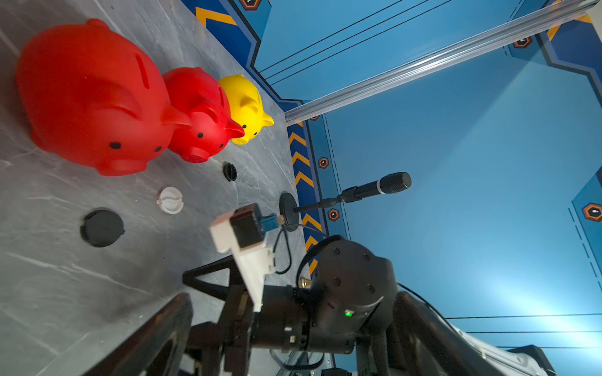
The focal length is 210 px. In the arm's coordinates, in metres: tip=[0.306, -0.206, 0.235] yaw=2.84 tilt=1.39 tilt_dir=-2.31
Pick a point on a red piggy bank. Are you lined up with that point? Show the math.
Red piggy bank: pixel (197, 96)
Where the gripper would land if it went straight down: (36, 324)
Gap right in the image ≈ -0.010 m (measured in the arm's xy plane; from this camera angle, the point appears right of the landing spot)
Gap up in the image ≈ 0.220 m
Image right, in the arm's axes = (cos(yaw), sin(yaw)) = (cos(2.84), sin(2.84)) = (-0.955, 0.297)
Image up, in the arm's axes = (-sin(yaw), cos(yaw)) = (-0.297, -0.955)
Move = gap right · image right + gap up · image up = -0.010 · (-0.955, 0.297) + 0.220 · (-0.297, -0.955) = (-0.056, -0.213) m
New position = tip + move = (0.306, -0.206) + (-0.056, -0.213) = (0.250, -0.419) m
Distance to move = √((-0.056)² + (-0.213)²) = 0.220 m
Lined up (within 0.02 m)? 0.220 ≥ 0.02, so no
